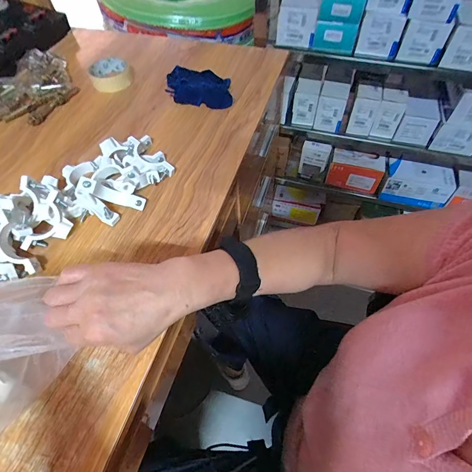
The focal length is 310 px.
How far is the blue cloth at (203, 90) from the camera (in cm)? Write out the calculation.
Endpoints: (165, 89), (232, 98)
Physical span ≈ 13.5 cm
Span in the image = √((232 - 165)² + (98 - 89)²) = 68 px
Distance from the camera = focal length · physical span / span in the image = 310 · 13.5 / 68 = 61.5 cm
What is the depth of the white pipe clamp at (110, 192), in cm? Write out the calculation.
Endpoints: (77, 181), (144, 207)
Physical span ≈ 10.1 cm
Span in the image = √((144 - 77)² + (207 - 181)²) = 72 px
Distance from the camera = focal length · physical span / span in the image = 310 · 10.1 / 72 = 43.5 cm
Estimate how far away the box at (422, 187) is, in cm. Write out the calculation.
Endpoints: (387, 178), (454, 192)
Physical span ≈ 21.6 cm
Span in the image = √((454 - 387)² + (192 - 178)²) = 68 px
Distance from the camera = focal length · physical span / span in the image = 310 · 21.6 / 68 = 98.5 cm
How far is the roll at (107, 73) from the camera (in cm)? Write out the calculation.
Endpoints: (88, 74), (132, 74)
Physical span ≈ 9.2 cm
Span in the image = 132 - 88 = 44 px
Distance from the camera = focal length · physical span / span in the image = 310 · 9.2 / 44 = 64.8 cm
